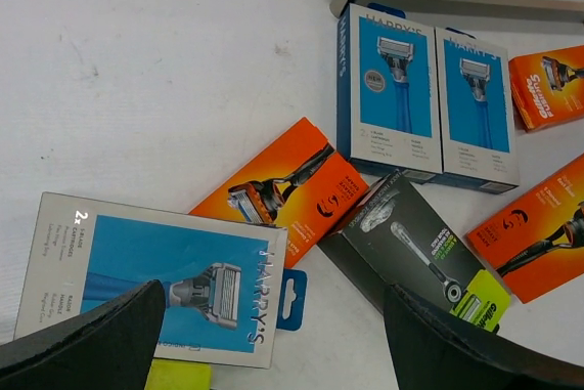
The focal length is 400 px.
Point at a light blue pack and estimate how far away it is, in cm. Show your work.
Pixel: (389, 126)
Endpoints: (337, 93), (436, 94)
Span in pixels = √((436 − 337)² + (94 − 93)²) = 99 px
Real span ≈ 11.6 cm
Distance = focal length × real span ÷ span in pixels = 400 × 11.6 ÷ 99 = 46.9 cm
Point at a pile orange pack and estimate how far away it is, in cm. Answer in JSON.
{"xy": [554, 233], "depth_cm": 42.8}
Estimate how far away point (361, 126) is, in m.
0.42
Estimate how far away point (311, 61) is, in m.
0.45
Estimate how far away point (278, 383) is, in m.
0.37
